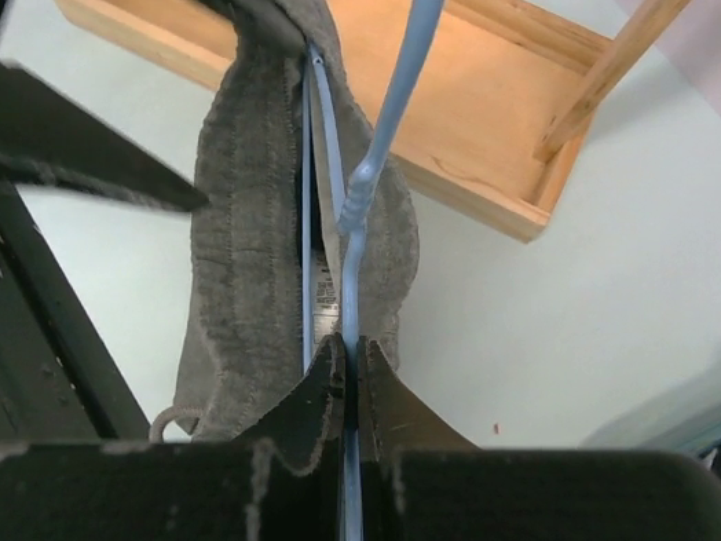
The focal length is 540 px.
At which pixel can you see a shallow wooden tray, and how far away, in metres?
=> <504, 99>, 0.605 m
